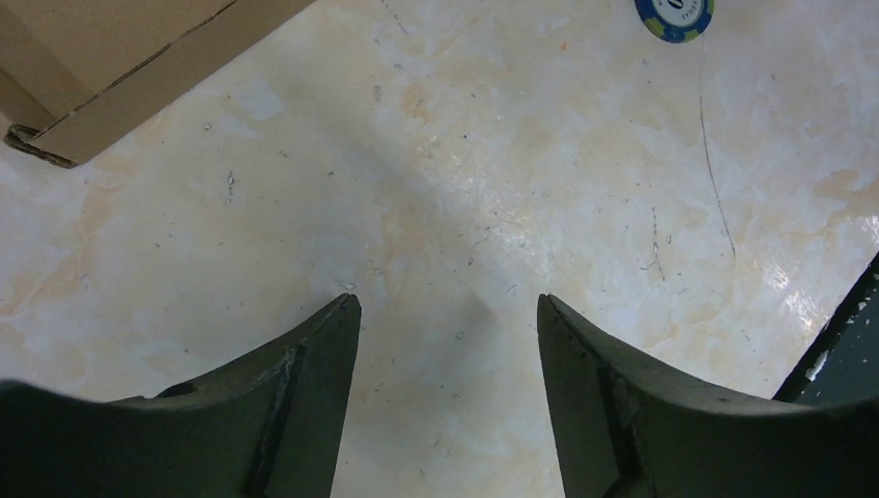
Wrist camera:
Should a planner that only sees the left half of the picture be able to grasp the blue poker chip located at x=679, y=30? No.
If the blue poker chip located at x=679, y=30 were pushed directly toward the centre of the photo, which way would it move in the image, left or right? Left.
